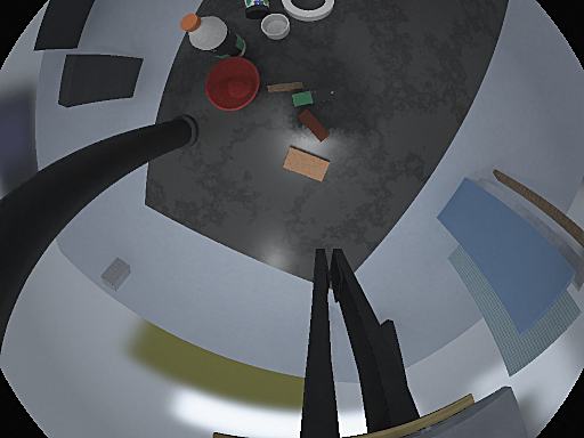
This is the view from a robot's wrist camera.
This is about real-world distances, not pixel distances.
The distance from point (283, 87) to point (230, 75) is 12.7 cm.
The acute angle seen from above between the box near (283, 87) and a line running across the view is 5 deg.
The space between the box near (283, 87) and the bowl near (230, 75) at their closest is 2.0 cm.
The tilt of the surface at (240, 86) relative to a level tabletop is 0 deg.
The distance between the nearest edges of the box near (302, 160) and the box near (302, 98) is 9.1 cm.
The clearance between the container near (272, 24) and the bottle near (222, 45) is 4.8 cm.
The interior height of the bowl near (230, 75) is 5.1 cm.
